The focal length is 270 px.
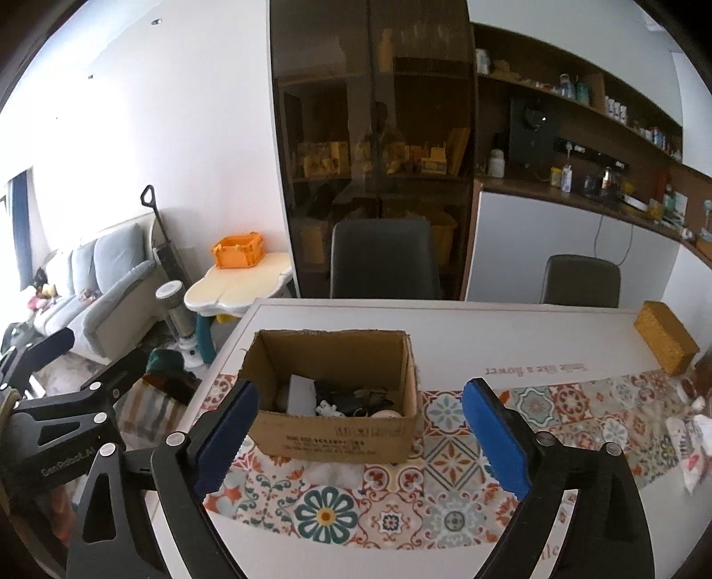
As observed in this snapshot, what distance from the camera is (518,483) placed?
6.2cm

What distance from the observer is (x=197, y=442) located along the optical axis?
2.79 inches

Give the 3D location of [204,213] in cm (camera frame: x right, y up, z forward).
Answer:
(-104.7, 62.9, 155.3)

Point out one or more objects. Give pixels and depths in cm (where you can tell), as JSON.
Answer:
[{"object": "woven tan box", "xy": [665, 337]}, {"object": "white block", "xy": [302, 392], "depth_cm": 43.4}, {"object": "open cardboard box", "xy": [333, 441], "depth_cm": 31.9}, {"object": "orange crate", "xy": [237, 251], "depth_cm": 144.7}]

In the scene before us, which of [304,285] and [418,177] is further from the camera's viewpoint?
[304,285]

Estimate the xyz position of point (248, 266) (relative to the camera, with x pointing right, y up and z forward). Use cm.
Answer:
(-65.4, 23.6, 150.3)

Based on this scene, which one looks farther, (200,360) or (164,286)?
(200,360)

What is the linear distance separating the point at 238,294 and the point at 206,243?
73.4 centimetres

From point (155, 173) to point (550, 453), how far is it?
2.26m

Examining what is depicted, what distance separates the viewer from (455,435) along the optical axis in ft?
1.32

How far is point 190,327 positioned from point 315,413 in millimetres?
1422

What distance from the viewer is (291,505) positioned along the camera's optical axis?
315 mm

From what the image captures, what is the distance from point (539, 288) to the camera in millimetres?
1093

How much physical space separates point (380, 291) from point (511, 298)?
25.84 inches

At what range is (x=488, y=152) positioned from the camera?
111.8 cm

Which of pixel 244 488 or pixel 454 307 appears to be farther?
pixel 454 307

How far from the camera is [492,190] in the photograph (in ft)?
2.99

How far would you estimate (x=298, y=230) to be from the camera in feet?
4.20
